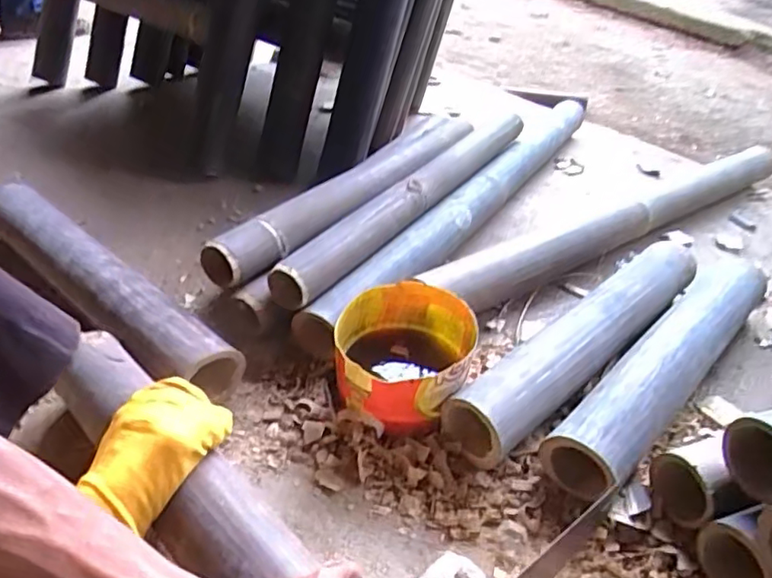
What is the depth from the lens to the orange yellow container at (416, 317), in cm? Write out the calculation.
Edges: (405, 280), (405, 434)
True size parallel to the image plane: about 17.4 cm
Apparent size = 434 - 280 = 154 px
Focal length: about 600 px
Depth = focal length * true size / apparent size = 600 * 17.4 / 154 = 67.8 cm
